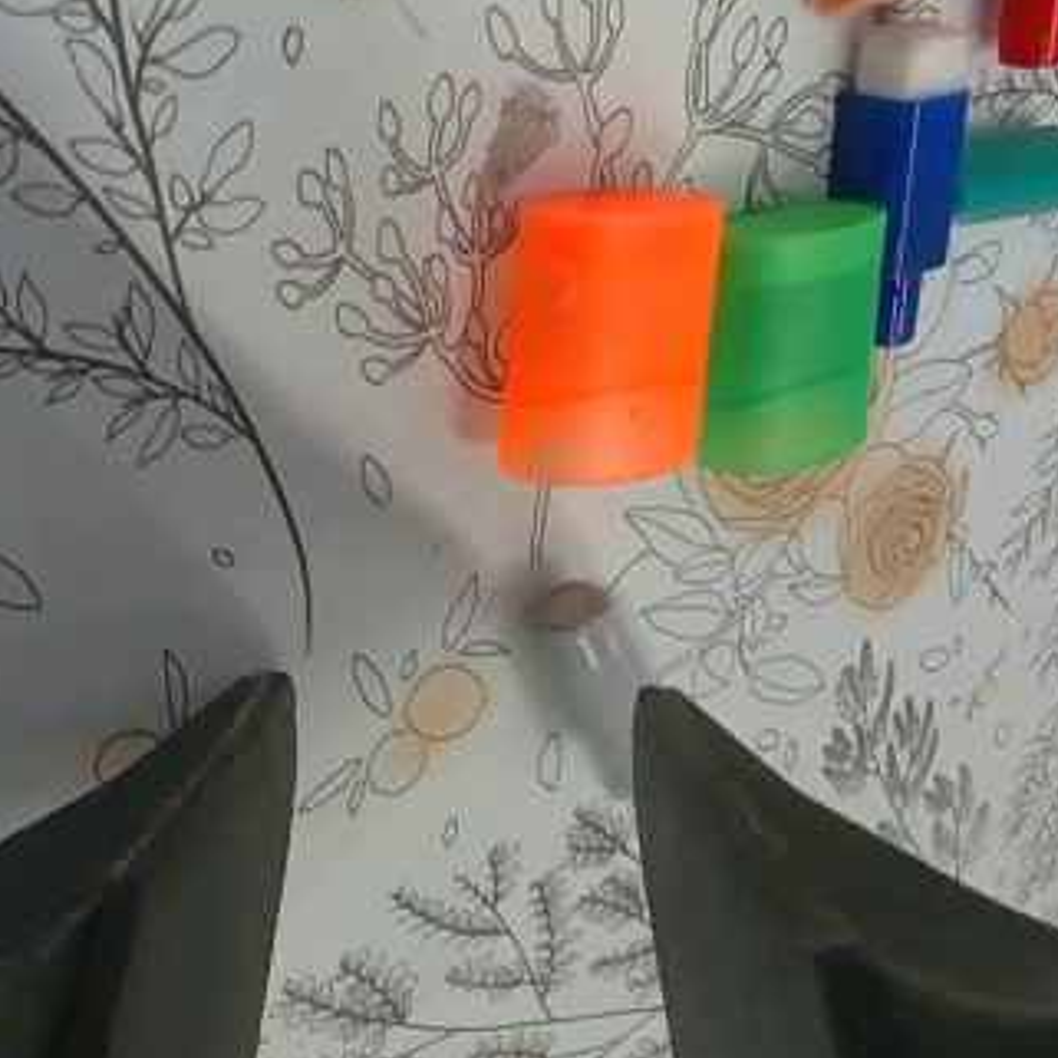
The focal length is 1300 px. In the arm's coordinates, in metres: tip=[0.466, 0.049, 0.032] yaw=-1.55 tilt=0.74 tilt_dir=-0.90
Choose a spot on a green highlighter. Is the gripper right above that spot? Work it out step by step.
Green highlighter: at (795, 331)
Where the gripper would land: (392, 659)
Offset right in the picture ≈ 0.048 m
Offset up in the picture ≈ 0.037 m
Picture right, in the arm's axes = (cos(yaw), sin(yaw)) = (cos(-1.55), sin(-1.55)) = (0.021, -1.000)
Picture up, in the arm's axes = (-sin(yaw), cos(yaw)) = (1.000, 0.021)
Move = offset right · picture right + offset up · picture up = 0.048 · (0.021, -1.000) + 0.037 · (1.000, 0.021) = (0.038, -0.047) m
New position = tip + move = (0.466, 0.049) + (0.038, -0.047) = (0.504, 0.002) m
Distance to move = √(0.038² + (-0.047)²) = 0.060 m
Lined up (within 0.02 m)? 0.060 ≥ 0.02, so no
